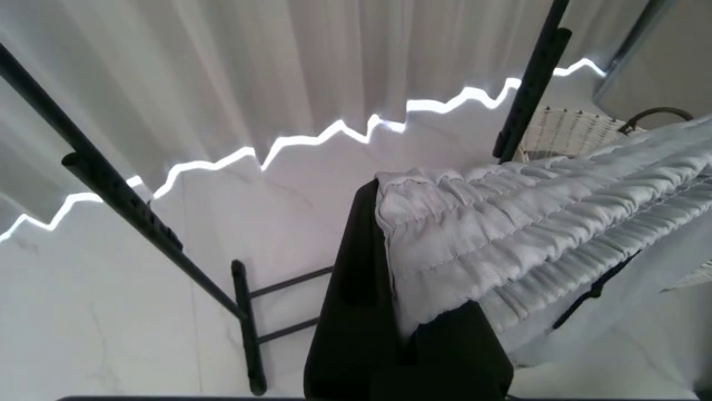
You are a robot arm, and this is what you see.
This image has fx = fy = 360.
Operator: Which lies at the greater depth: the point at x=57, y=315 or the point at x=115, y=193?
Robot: From the camera's viewpoint, the farther of the point at x=57, y=315 and the point at x=115, y=193 is the point at x=57, y=315.
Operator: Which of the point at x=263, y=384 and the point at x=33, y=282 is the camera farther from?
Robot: In this photo, of the point at x=263, y=384 and the point at x=33, y=282, the more distant one is the point at x=33, y=282.
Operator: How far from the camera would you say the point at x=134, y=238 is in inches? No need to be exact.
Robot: The distance between the lens and the point at x=134, y=238 is 49 in.
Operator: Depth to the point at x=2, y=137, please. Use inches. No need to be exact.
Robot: The point at x=2, y=137 sits 42 in from the camera.
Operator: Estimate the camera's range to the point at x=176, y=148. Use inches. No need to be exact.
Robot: From the lens, the point at x=176, y=148 is about 52 in away.
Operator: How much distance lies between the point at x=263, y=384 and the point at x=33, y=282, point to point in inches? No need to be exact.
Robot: Straight-line distance, the point at x=263, y=384 to the point at x=33, y=282: 34 in.
